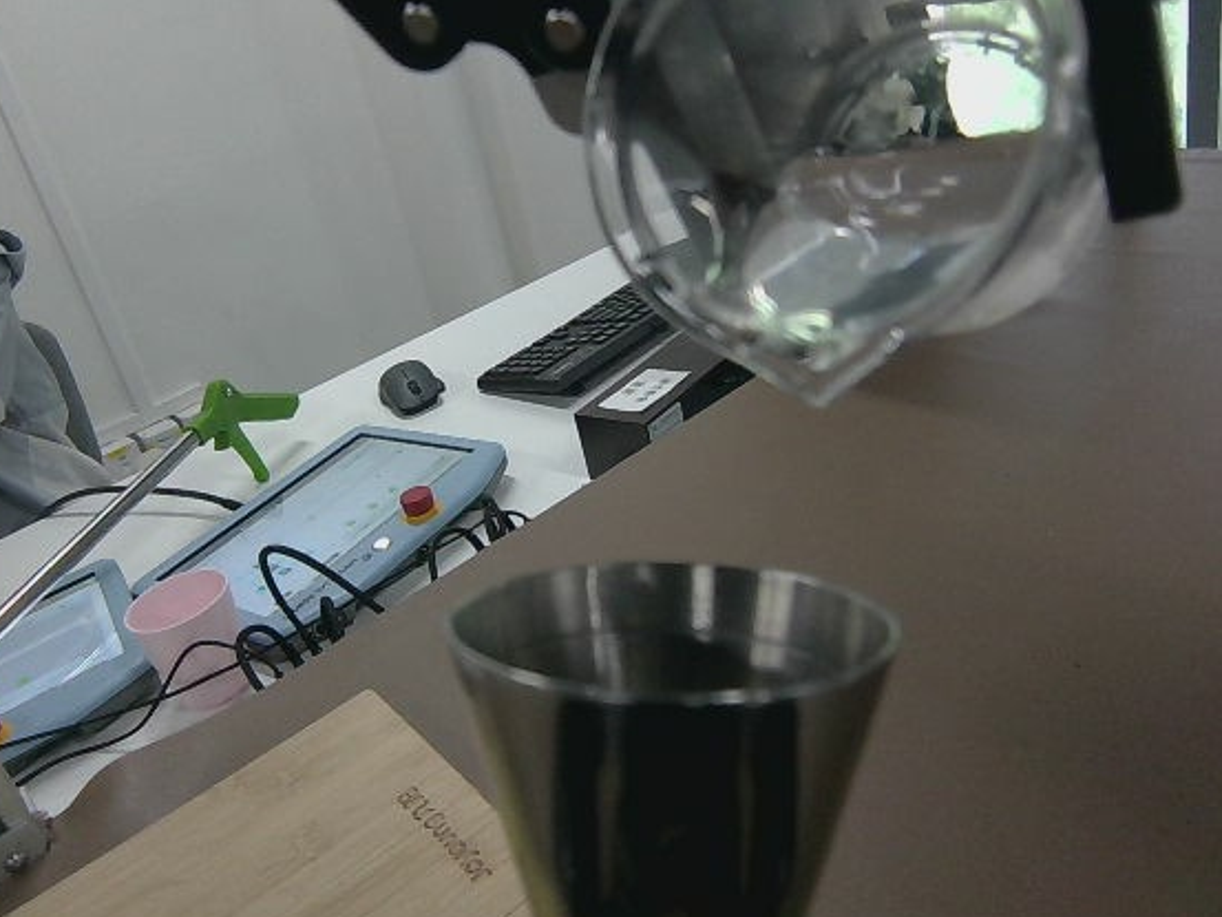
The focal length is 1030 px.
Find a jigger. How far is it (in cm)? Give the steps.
Location: (670, 774)
Edges: (482, 754), (860, 754)
Size in the image = 860 - 482 = 378 px
Physical size: about 3.7 cm
Depth = focal length * physical size / size in the image = 1030 * 3.7 / 378 = 10.1 cm
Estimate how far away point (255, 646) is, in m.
0.757
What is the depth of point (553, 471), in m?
0.964
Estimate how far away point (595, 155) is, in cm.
14.3
